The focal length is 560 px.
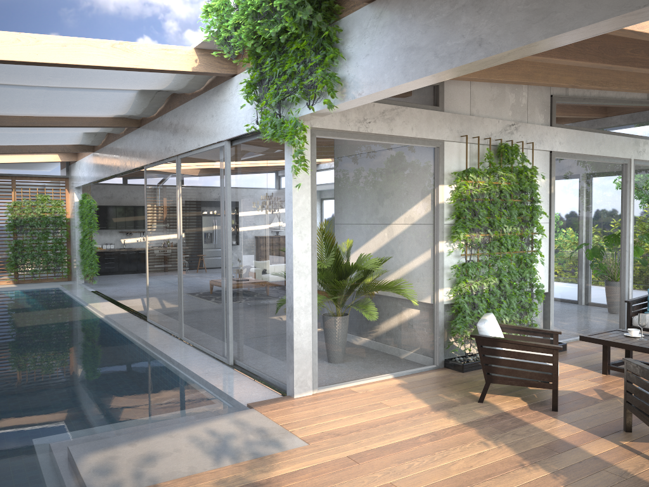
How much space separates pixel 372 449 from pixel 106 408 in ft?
9.13

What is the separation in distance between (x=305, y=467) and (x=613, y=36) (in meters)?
5.23

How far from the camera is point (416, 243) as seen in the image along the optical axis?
6.37 meters

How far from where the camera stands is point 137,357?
757 centimetres

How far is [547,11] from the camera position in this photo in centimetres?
302

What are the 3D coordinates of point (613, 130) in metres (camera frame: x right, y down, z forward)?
(4.33, -1.69, 8.42)

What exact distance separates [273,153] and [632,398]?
3.97 m

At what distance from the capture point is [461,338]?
646 centimetres

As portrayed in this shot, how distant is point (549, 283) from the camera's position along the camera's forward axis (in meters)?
7.66

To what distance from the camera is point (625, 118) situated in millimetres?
8596

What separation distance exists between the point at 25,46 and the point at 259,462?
4.34 meters

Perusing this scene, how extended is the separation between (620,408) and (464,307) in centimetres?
190

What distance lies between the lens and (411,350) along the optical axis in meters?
6.38

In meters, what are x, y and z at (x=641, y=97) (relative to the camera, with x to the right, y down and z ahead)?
(4.96, -2.29, 8.79)

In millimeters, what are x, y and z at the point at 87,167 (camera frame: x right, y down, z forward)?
(-5974, -1911, 14183)

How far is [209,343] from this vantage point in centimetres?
742

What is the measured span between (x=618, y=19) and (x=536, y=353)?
3.60 meters

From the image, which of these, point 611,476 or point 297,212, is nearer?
point 611,476

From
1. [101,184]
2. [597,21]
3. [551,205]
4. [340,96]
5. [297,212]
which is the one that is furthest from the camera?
[101,184]

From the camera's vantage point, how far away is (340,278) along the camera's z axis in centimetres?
582

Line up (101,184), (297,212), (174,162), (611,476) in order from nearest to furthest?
(611,476)
(297,212)
(174,162)
(101,184)

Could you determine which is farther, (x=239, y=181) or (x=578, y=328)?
(x=578, y=328)

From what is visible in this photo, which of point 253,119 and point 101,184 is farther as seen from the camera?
point 101,184
